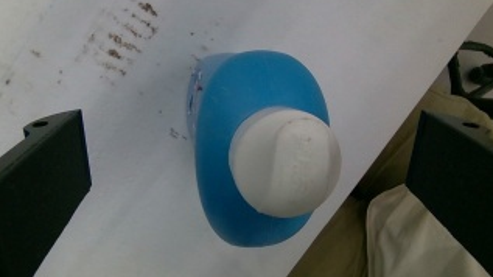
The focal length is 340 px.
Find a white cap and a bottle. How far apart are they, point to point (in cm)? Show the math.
White cap: pixel (285, 154), depth ≈ 9.2 cm
Bottle: pixel (262, 136), depth ≈ 9.7 cm
Difference in the image plane ≈ 0.8 cm
Depth difference = 9.7 − 9.2 = 0.5 cm
Straight-line distance = √(difference in the image plane² + depth difference²) = √(0.8² + 0.5²) = 0.9 cm
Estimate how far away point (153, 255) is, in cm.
29.2
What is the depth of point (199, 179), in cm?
12.9
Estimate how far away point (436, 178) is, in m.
0.09
